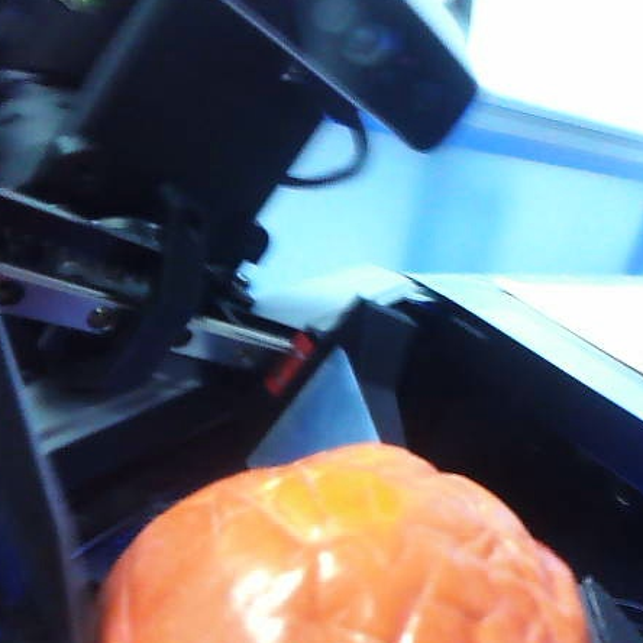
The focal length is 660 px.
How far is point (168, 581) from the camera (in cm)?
7.9
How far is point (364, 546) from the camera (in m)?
0.077
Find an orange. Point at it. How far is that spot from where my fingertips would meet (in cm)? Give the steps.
Where the fingertips would meet: at (342, 593), depth ≈ 9.6 cm
Orange: at (348, 566), depth ≈ 7.4 cm
Ahead = object depth − fingertip depth = 7.4 − 9.6 = -2.2 cm
Right of the fingertips ≈ 0.3 cm
Down from the fingertips ≈ -1.1 cm
Total distance = √(ahead² + right² + down²) = √((-2.2)² + 0.3² + (-1.1)²) = 2.5 cm
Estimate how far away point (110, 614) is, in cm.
8.3
